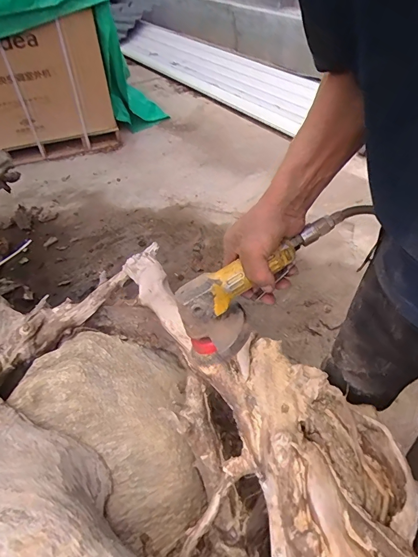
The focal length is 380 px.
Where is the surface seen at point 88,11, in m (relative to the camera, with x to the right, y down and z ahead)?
(-0.716, -1.587, 2.230)

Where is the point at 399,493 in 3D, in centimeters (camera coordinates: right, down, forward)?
(27.4, 31.0, 54.1)

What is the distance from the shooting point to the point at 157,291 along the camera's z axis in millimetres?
805

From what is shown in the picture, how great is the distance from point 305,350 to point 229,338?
915mm

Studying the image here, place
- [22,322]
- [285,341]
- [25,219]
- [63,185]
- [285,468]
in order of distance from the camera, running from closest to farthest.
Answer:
[285,468], [22,322], [285,341], [25,219], [63,185]

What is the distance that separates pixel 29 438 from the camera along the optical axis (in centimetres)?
64.6

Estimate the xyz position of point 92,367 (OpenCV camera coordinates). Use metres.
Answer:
(-0.246, 0.188, 0.792)

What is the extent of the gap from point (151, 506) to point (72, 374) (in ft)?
0.99

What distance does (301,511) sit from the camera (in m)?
0.51

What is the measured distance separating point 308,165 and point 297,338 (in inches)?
39.87

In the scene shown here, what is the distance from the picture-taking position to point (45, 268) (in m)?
1.72

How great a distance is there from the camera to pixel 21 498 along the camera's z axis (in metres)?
0.55

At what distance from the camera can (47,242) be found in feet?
6.15

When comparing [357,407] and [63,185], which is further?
[63,185]

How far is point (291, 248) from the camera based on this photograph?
0.48 metres

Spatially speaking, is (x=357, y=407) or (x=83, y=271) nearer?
(x=357, y=407)

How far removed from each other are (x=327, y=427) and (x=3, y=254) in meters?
1.78

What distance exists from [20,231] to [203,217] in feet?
3.18

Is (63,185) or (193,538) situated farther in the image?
(63,185)

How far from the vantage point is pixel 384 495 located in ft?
1.77

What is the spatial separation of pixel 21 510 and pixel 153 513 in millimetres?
287

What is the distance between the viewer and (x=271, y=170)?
2.23 meters

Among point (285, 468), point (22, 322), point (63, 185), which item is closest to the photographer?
point (285, 468)
